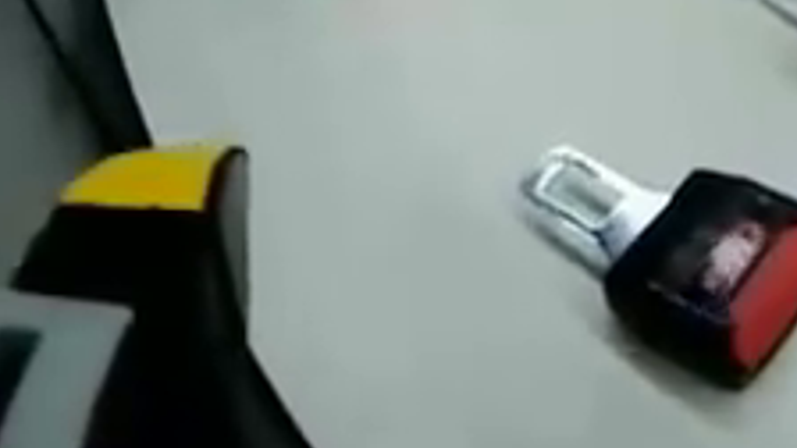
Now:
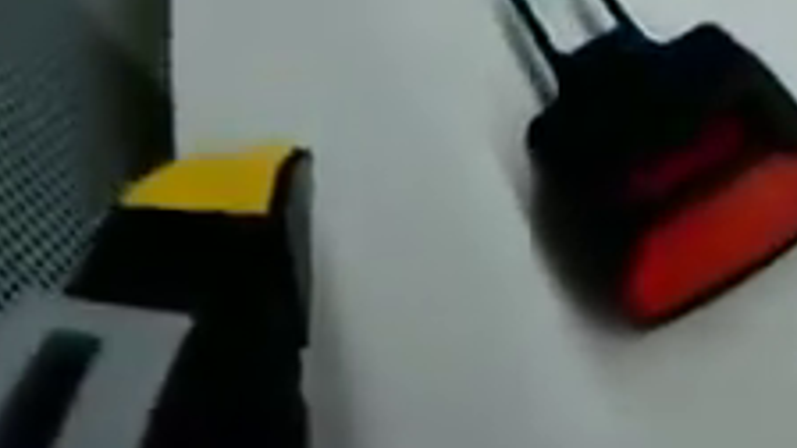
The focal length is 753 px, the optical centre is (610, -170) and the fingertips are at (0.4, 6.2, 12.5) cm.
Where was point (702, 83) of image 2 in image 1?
[711, 205]
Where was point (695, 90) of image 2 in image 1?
[709, 211]
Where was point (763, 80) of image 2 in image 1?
[754, 189]
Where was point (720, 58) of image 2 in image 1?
[716, 186]
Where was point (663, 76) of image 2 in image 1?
[680, 212]
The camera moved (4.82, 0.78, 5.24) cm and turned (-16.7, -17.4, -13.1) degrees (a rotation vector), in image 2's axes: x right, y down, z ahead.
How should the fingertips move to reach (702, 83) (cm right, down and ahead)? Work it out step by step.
Match in image 1: (711, 205)
Lens distortion: noticeable, but triangulation still works here
Corrected for the turn = (711, 205) rotated by (16.7, 17.4, 13.1) degrees = (873, 14)
Disparity in x = 873 − 702 = 171 px
Pixels from centre = 873 − 610 = 263 px
Depth = (focal length × move right − pixels from centre × move ahead) ÷ disparity = (753 × 4.82 − 263 × 5.24) ÷ 171 = (3629.46 − 1378.12) ÷ 171 = 2251.34 ÷ 171 = 13.2 cm
Right of the camera ≈ 1.7 cm
Down from the camera ≈ 4.6 cm
Offset = (right, down, depth) − fingertips = (1.7, 4.6, 13.2) − (0.4, 6.2, 12.5) = (1.3, -1.6, 0.7) cm
Between the fingers? maybe
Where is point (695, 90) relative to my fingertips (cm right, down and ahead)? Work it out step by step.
Match in image 1: (709, 211)
Lens distortion: noticeable, but triangulation still works here
Corrected for the turn = (709, 211) rotated by (16.7, 17.4, 13.1) degrees = (869, 19)
Disparity in x = 869 − 695 = 174 px
Pixels from centre = 869 − 610 = 259 px
Depth = (focal length × move right − pixels from centre × move ahead) ÷ disparity = (753 × 4.82 − 259 × 5.24) ÷ 174 = (3629.46 − 1357.16) ÷ 174 = 2272.3 ÷ 174 = 13.1 cm
Right of the camera ≈ 1.5 cm
Down from the camera ≈ 4.7 cm
Offset = (right, down, depth) − fingertips = (1.5, 4.7, 13.1) − (0.4, 6.2, 12.5) = (1.1, -1.5, 0.6) cm
Between the fingers? maybe
